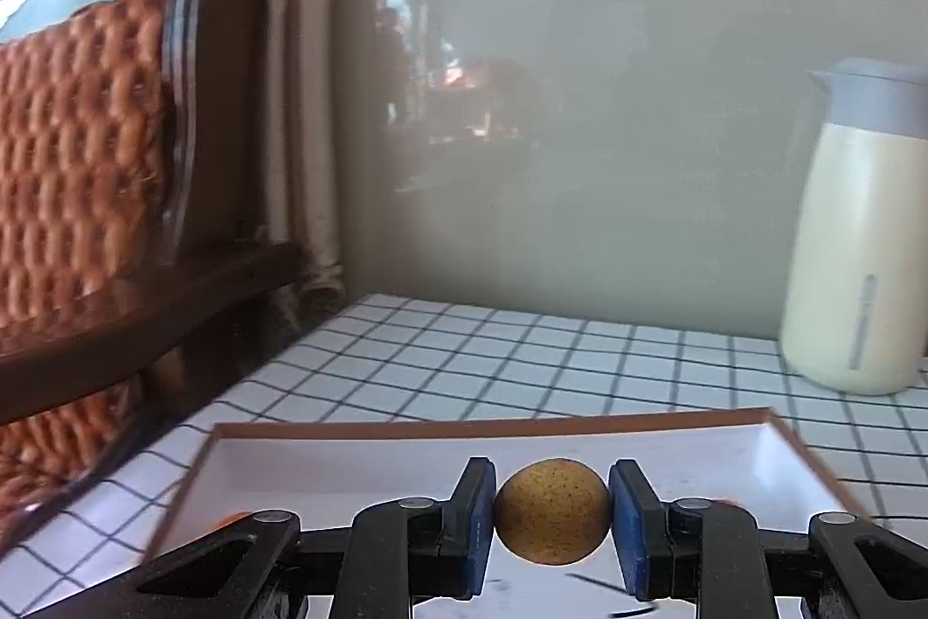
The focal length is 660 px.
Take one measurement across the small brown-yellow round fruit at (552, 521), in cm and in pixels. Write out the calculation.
Real size ≈ 2.3 cm
Edges: (552, 459), (552, 566)
Apparent size = 566 - 459 = 107 px
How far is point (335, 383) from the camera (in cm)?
50.3
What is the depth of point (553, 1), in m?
0.607
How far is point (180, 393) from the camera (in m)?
0.542
